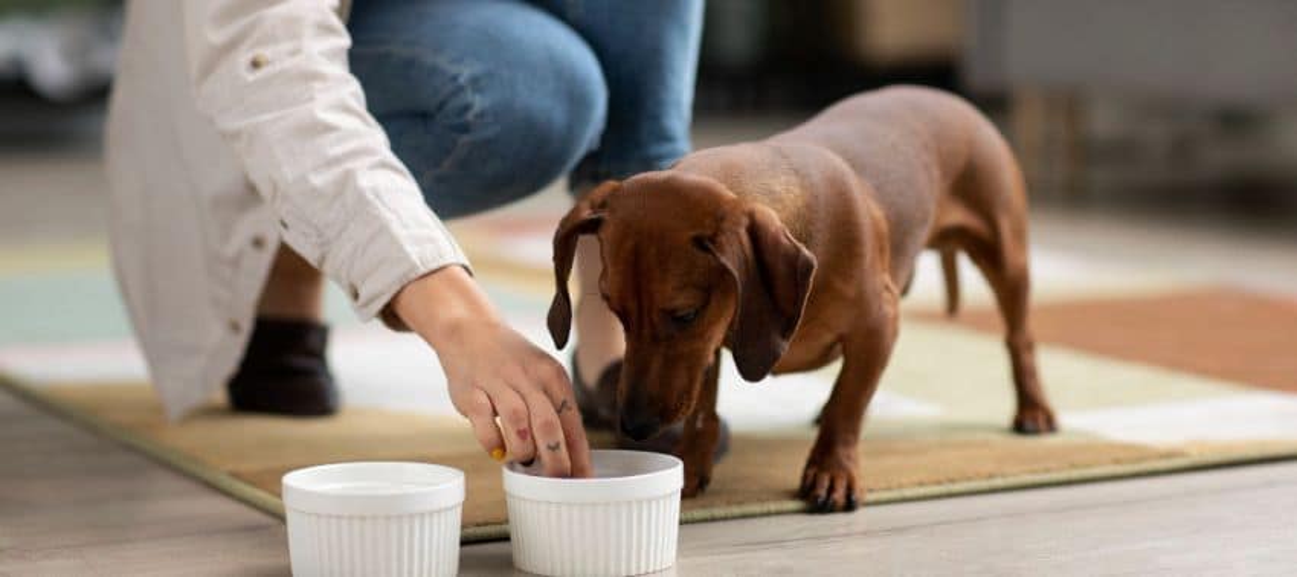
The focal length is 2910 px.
Need depth of the spot at column 661, row 252 from the camera.

191 cm.

Depth difference? the spot at column 457, row 58 vs. the bowl rim at column 600, row 486.

53 cm.

depth from camera for the brown dachshund dog

195 cm.

Say the depth of the spot at column 1186, row 480.

222 cm.

The spot at column 389, row 23 — depth?

242 cm.

